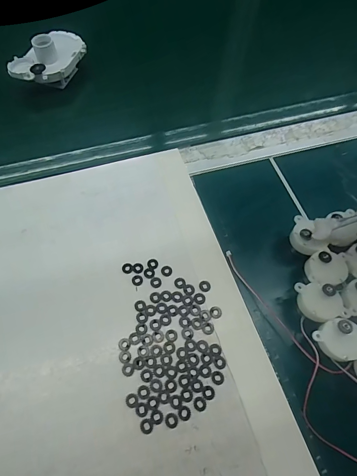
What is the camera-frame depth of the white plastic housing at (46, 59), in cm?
41.2
